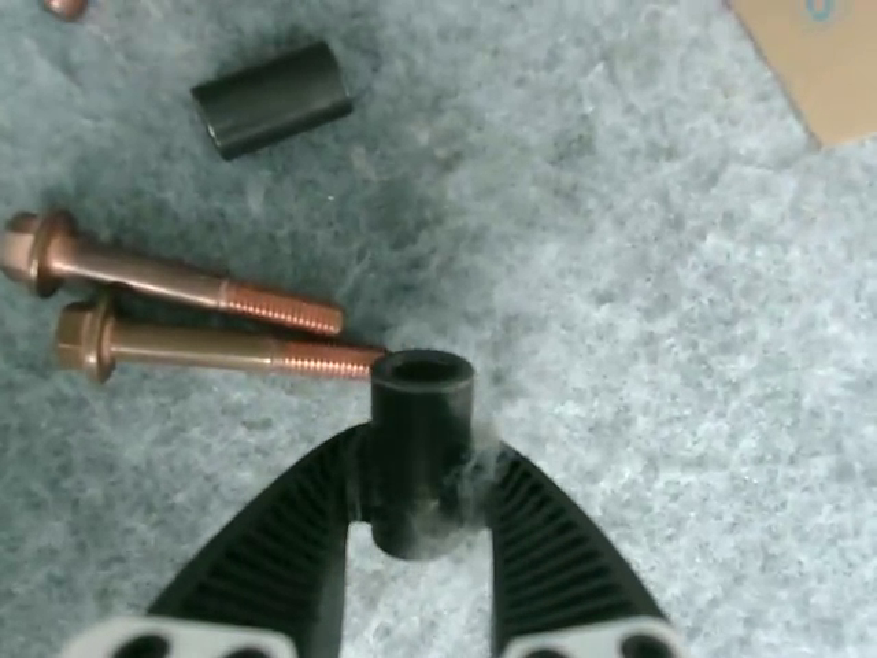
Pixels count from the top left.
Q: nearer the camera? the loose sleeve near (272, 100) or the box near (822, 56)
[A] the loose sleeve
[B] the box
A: A
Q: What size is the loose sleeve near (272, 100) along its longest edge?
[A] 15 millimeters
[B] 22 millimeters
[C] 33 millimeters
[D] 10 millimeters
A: C
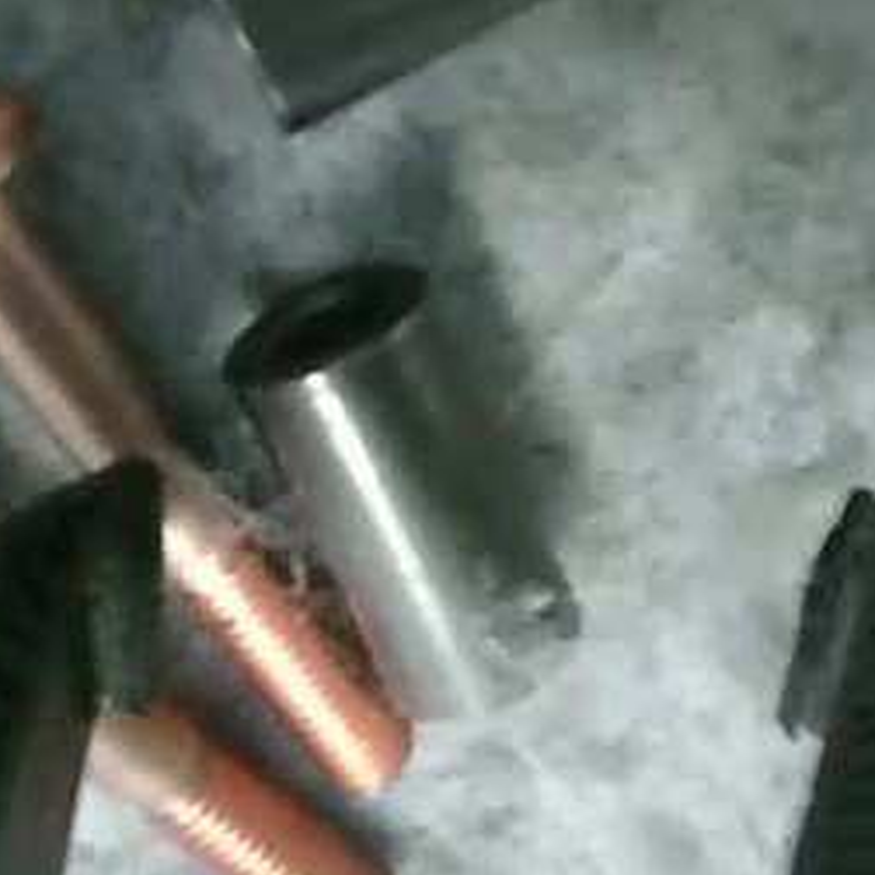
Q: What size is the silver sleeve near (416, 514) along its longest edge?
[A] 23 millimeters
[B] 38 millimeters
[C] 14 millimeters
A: B
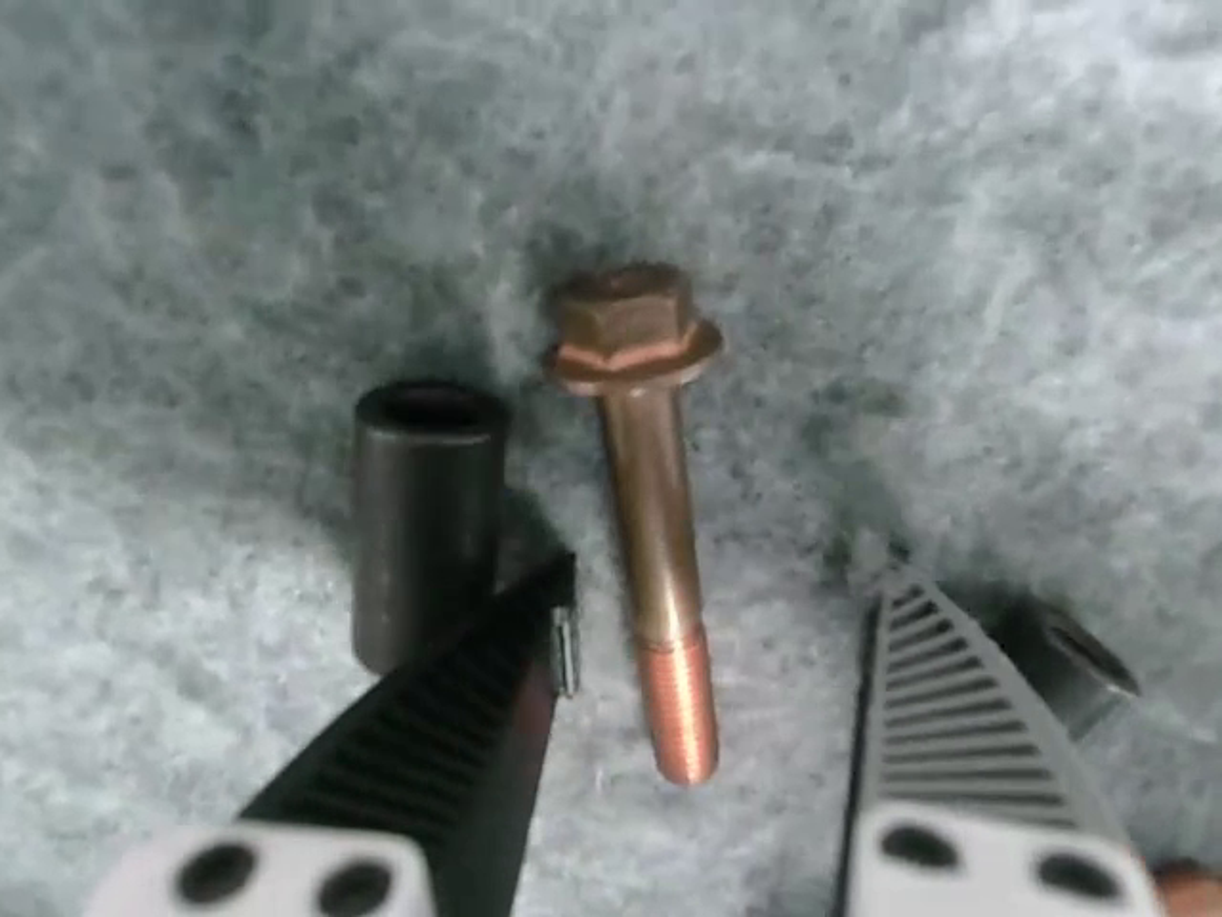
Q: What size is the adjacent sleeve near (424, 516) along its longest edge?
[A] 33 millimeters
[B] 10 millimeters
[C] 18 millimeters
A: A
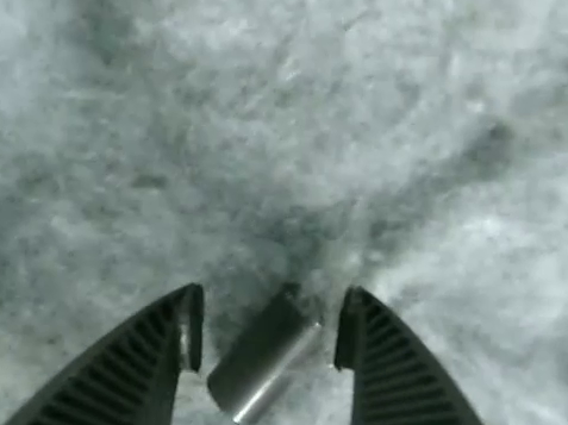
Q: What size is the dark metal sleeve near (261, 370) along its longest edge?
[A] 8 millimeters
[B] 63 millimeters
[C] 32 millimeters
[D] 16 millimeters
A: C
